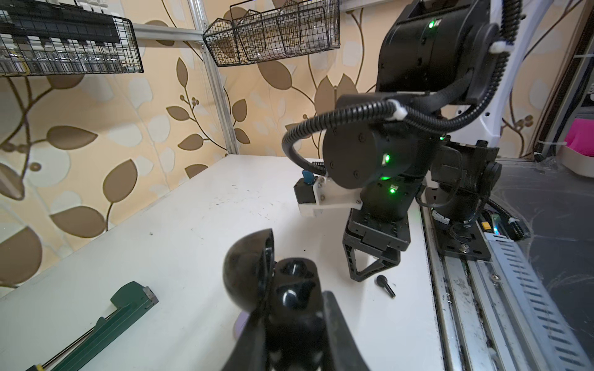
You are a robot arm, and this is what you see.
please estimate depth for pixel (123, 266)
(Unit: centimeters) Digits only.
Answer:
40.2
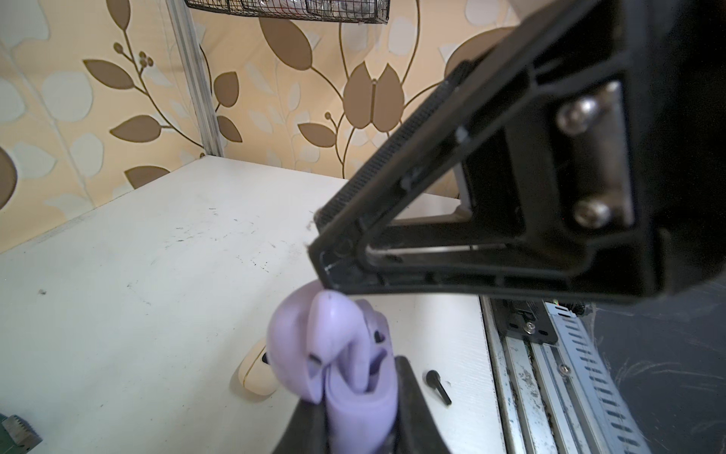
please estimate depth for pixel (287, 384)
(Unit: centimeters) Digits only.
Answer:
6.8
